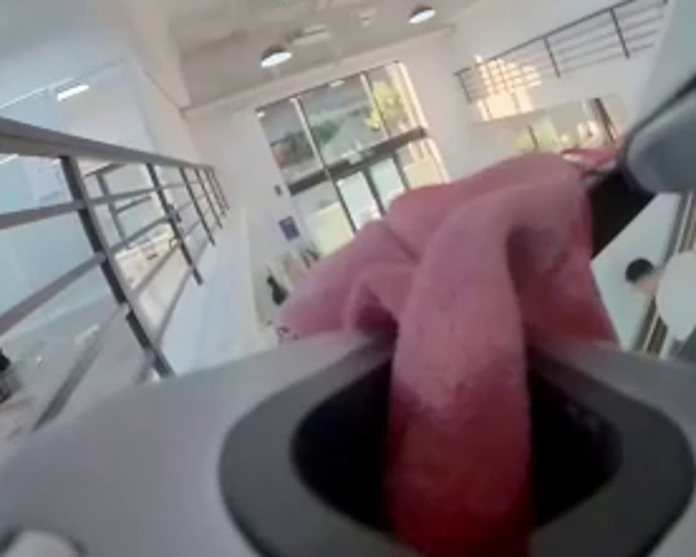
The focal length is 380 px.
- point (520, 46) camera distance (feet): 16.3
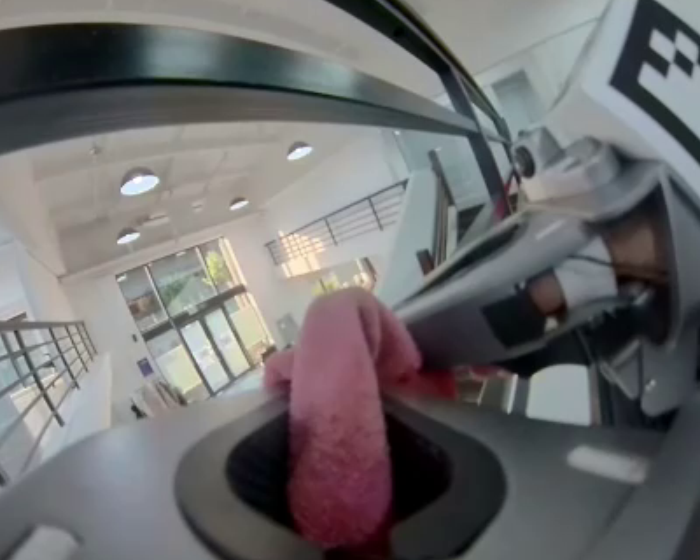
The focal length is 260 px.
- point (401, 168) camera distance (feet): 16.8
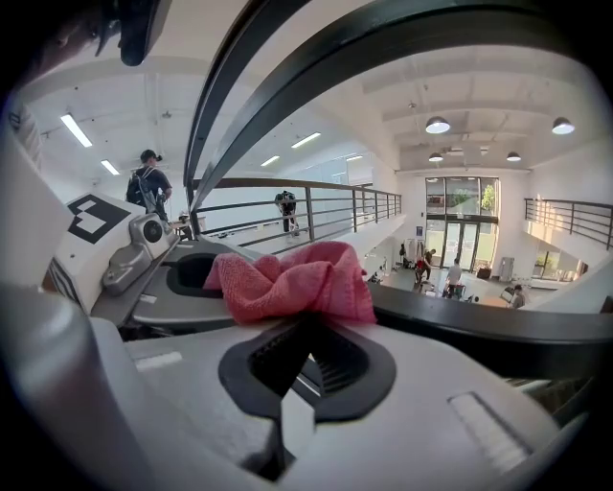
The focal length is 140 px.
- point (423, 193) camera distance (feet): 17.3
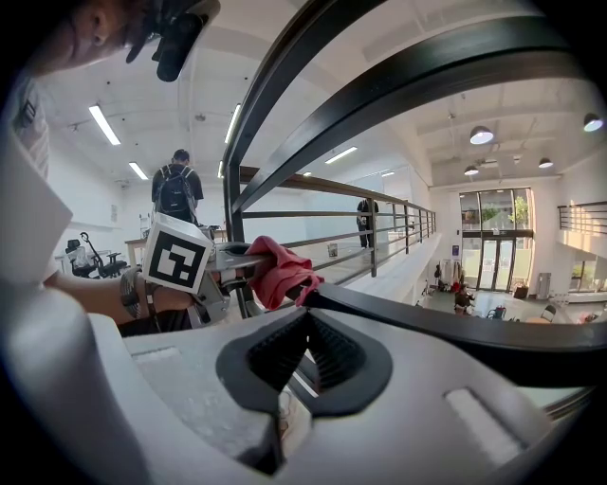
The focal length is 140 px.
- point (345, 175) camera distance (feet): 16.8
